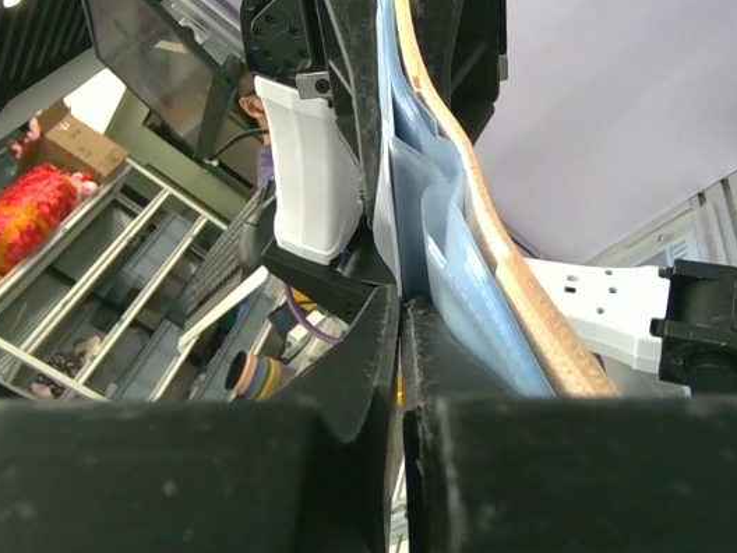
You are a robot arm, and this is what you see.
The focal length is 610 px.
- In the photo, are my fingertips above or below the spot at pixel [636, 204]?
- Below.
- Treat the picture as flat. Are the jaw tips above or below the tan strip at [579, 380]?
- Above.
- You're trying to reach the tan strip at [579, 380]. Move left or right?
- Right.
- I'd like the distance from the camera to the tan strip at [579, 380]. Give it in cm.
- 8.2cm.
